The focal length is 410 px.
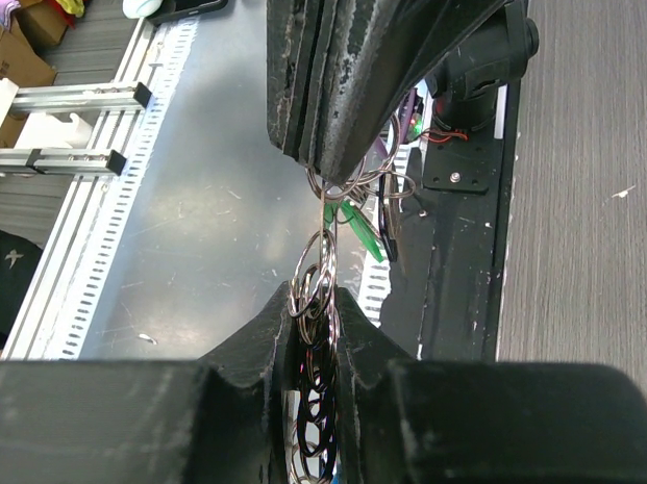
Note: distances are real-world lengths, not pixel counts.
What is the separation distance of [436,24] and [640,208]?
41.0 centimetres

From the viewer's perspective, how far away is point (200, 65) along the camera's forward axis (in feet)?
2.019

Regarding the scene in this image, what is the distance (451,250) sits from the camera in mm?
420

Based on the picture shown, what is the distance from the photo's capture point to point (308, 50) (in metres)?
0.078

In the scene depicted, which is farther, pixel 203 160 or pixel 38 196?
pixel 38 196

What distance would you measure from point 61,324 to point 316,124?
57.1cm

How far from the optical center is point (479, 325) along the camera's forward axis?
0.391 meters

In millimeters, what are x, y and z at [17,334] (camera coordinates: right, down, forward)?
(-412, 125, 541)

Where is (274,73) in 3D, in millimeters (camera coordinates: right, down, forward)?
(-10, -35, 83)

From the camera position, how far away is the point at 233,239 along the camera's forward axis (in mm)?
497

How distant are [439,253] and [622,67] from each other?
288 mm

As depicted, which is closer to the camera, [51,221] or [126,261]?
[126,261]

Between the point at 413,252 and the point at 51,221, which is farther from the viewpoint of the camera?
the point at 51,221

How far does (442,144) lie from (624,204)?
18.7 cm

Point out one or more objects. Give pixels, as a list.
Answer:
- keyring (316, 266)
- green key (361, 226)

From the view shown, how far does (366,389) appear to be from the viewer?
0.145 ft

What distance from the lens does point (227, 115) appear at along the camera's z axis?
56.7 centimetres

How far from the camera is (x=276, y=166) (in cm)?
51.4
